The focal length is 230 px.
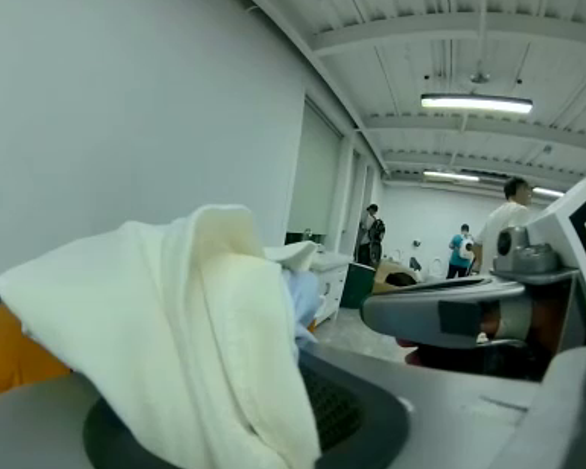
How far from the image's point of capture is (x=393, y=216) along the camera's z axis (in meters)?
5.785

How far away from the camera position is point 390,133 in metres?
3.983

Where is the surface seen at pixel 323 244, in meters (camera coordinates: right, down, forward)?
(0.484, 0.156, 3.663)

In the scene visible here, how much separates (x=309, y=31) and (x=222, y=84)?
1.190m

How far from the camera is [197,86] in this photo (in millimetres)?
1147

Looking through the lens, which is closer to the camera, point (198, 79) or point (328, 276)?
point (198, 79)

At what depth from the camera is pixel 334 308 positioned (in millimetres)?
2517

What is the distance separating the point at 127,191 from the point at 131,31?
0.849m

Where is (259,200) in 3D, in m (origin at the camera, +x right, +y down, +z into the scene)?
(-0.260, -0.272, 1.782)

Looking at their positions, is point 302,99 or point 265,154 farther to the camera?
point 302,99

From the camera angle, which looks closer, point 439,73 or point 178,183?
point 178,183

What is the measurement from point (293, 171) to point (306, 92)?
101.2 centimetres

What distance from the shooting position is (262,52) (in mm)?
1577

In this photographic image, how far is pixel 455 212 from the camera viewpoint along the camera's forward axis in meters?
5.180

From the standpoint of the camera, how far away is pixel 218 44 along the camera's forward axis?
1211 millimetres

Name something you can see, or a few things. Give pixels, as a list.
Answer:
- cloth [201,347]

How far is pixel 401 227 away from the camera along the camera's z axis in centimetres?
573.1

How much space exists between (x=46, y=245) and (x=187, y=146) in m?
0.885
